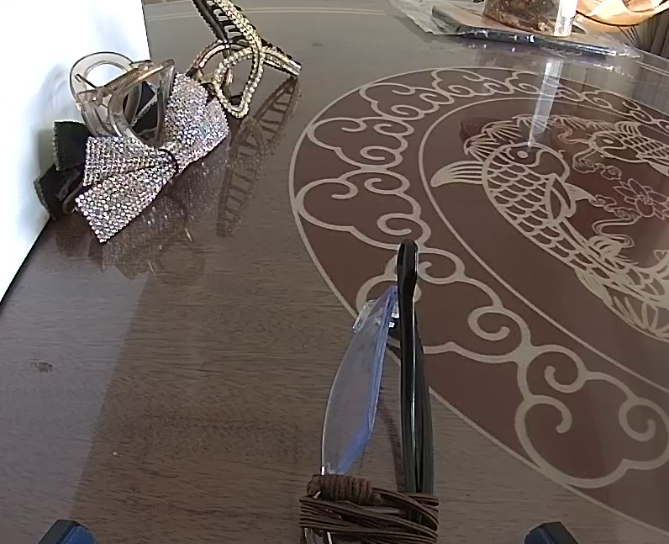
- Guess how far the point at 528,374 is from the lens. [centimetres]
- 14.4 centimetres
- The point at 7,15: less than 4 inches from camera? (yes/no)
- No
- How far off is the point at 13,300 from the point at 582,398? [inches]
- 7.6 inches
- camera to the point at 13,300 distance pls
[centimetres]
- 16.0 centimetres
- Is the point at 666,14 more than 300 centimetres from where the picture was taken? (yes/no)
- No
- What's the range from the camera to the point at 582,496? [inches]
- 4.6 inches
